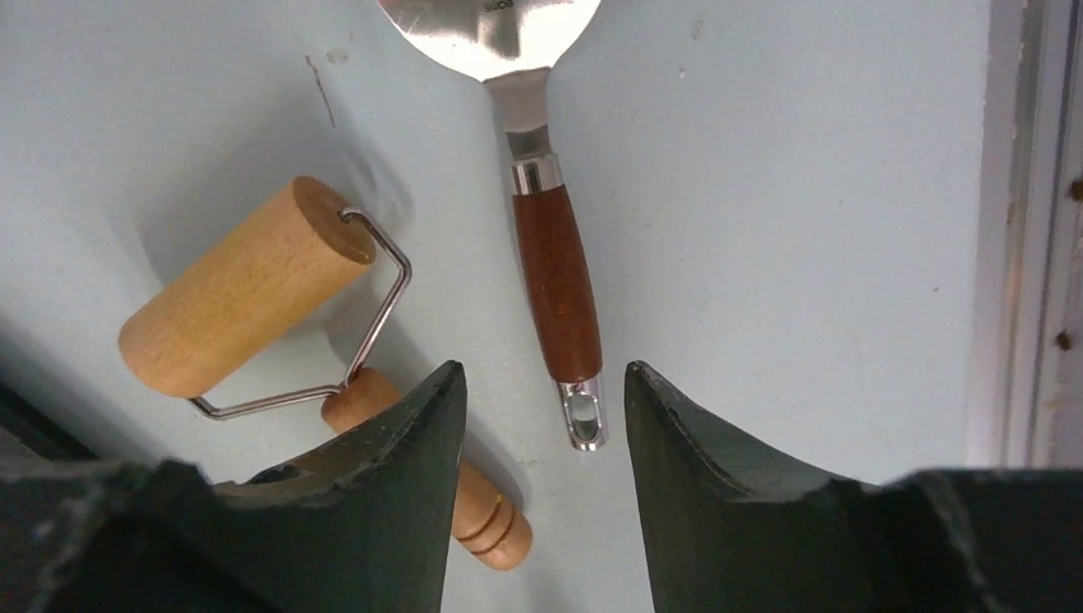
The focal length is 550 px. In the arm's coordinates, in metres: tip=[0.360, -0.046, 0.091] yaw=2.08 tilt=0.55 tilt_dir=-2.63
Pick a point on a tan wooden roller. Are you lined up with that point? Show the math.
Tan wooden roller: pixel (291, 256)
Spot straight below the gripper: (545, 300)
Error right in the picture ≈ -0.085 m
Error up in the picture ≈ 0.022 m
Picture right, in the arm's axes = (cos(yaw), sin(yaw)) = (cos(2.08), sin(2.08)) = (-0.487, 0.873)
Picture up, in the arm's axes = (-sin(yaw), cos(yaw)) = (-0.873, -0.487)
Move = error right × picture right + error up × picture up = -0.085 × (-0.487, 0.873) + 0.022 × (-0.873, -0.487) = (0.022, -0.085) m
Goal = tip + move = (0.360, -0.046) + (0.022, -0.085) = (0.382, -0.131) m
Distance to move = √(0.022² + (-0.085)²) = 0.088 m
Lined up (within 0.02 m)? 0.088 ≥ 0.02, so no
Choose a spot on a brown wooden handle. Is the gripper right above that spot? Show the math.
Brown wooden handle: pixel (551, 245)
Spot straight below the gripper: (545, 300)
Error right in the picture ≈ 0.002 m
Error up in the picture ≈ 0.020 m
Picture right, in the arm's axes = (cos(yaw), sin(yaw)) = (cos(2.08), sin(2.08)) = (-0.487, 0.873)
Picture up, in the arm's axes = (-sin(yaw), cos(yaw)) = (-0.873, -0.487)
Move = error right × picture right + error up × picture up = 0.002 × (-0.487, 0.873) + 0.020 × (-0.873, -0.487) = (-0.018, -0.008) m
Goal = tip + move = (0.360, -0.046) + (-0.018, -0.008) = (0.342, -0.054) m
Distance to move = √((-0.018)² + (-0.008)²) = 0.01970 m
Lined up (within 0.02 m)? 0.01970 < 0.02, so yes
